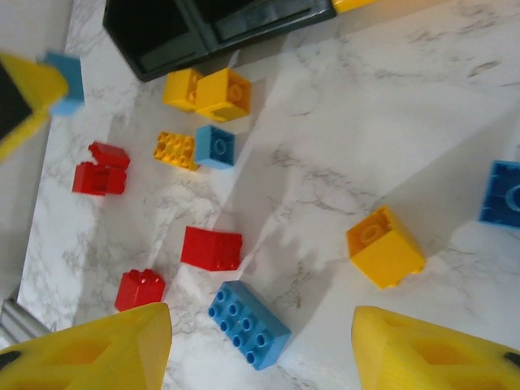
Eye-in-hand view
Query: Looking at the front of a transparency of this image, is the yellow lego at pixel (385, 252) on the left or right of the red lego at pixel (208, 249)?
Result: Right.
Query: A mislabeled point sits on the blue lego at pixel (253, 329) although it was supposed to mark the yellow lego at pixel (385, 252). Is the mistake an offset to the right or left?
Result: Left.
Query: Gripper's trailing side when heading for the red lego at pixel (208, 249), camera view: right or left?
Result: Right.
